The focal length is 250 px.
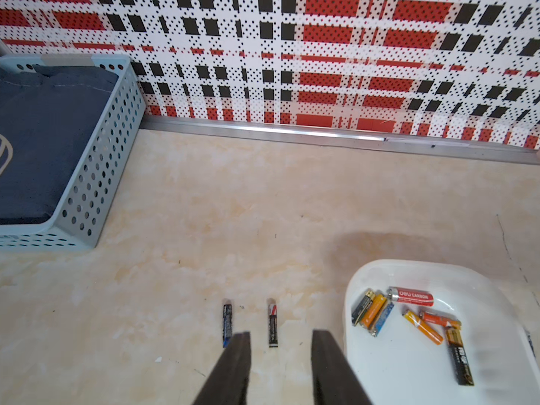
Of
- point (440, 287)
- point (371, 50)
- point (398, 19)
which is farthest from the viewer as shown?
point (371, 50)

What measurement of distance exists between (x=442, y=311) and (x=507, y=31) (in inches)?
14.15

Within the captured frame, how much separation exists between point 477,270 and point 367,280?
0.17m

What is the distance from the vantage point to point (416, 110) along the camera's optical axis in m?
0.45

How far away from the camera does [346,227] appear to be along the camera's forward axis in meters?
0.35

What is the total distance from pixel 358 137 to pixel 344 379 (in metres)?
0.46

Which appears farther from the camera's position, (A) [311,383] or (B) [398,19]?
(B) [398,19]

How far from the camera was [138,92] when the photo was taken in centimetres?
45.0

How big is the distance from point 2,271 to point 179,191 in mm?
233

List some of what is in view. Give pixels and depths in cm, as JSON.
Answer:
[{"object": "table", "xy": [227, 214], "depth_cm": 37.0}, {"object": "blue basket", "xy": [92, 175], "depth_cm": 33.3}]

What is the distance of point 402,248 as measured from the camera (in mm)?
338

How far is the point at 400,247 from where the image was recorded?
339mm

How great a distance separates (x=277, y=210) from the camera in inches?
14.62

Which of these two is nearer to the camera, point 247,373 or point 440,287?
point 247,373

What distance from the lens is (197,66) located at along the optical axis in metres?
0.42

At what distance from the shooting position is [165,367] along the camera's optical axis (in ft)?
0.91

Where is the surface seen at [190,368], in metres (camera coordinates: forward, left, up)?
(0.275, 0.086, -0.169)

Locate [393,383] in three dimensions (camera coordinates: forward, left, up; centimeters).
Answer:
(26.0, -13.1, -18.0)
